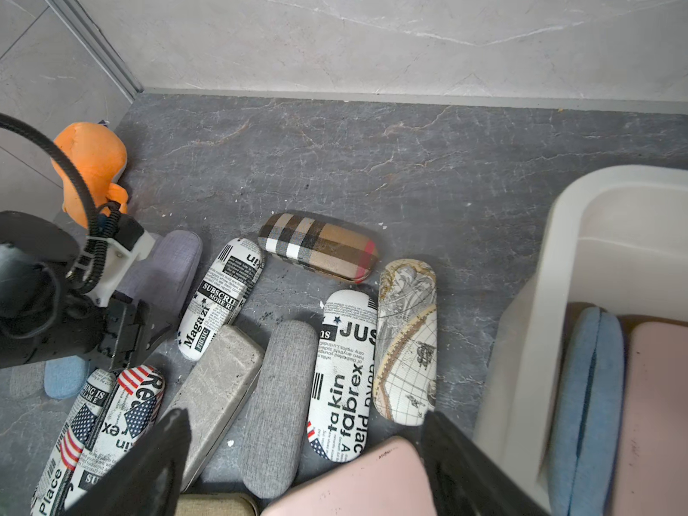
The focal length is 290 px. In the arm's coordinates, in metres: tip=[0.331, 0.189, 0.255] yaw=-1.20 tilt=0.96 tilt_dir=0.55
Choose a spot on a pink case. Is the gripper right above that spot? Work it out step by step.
Pink case: pixel (380, 484)
Going straight down, the gripper lands at: (362, 420)
Offset right in the image ≈ 0.012 m
Offset up in the image ≈ -0.046 m
Image right, in the arm's axes = (cos(yaw), sin(yaw)) = (cos(-1.20), sin(-1.20)) = (0.362, -0.932)
Image up, in the arm's axes = (-sin(yaw), cos(yaw)) = (0.932, 0.362)
Move = offset right × image right + offset up × image up = 0.012 × (0.362, -0.932) + (-0.046) × (0.932, 0.362) = (-0.039, -0.028) m
Target = tip + move = (0.331, 0.189) + (-0.039, -0.028) = (0.292, 0.161) m
Length of the move = √((-0.039)² + (-0.028)²) = 0.048 m
Lined up (within 0.02 m)? 0.048 ≥ 0.02, so no
